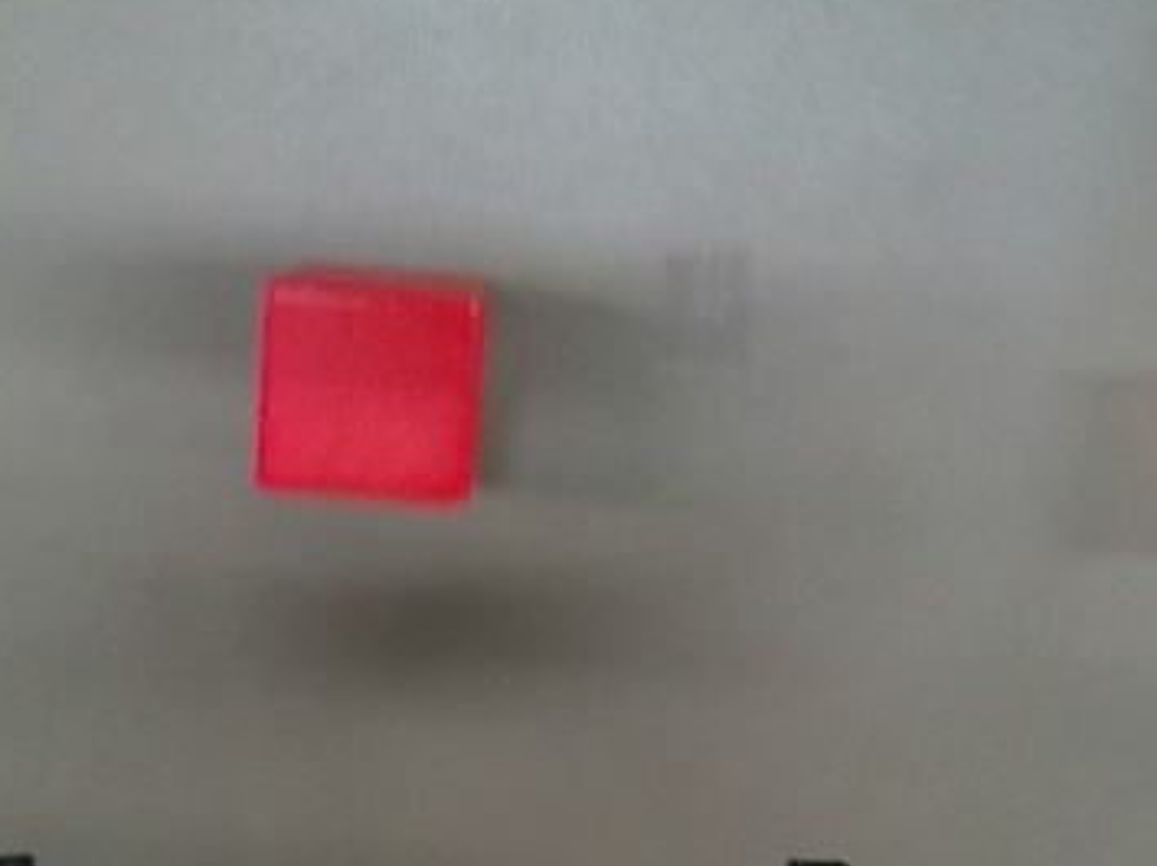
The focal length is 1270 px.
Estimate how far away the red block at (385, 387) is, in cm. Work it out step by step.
Physical size ≈ 5.2 cm
Edge pixels: (255, 380), (484, 394)
Size in the image = √((484 - 255)² + (394 - 380)²) = 229 px
Distance from the camera = focal length × physical size / size in the image = 1270 × 5.2 / 229 = 28.8 cm
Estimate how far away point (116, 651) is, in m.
0.350
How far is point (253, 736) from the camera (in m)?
0.355
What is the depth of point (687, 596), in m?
0.346
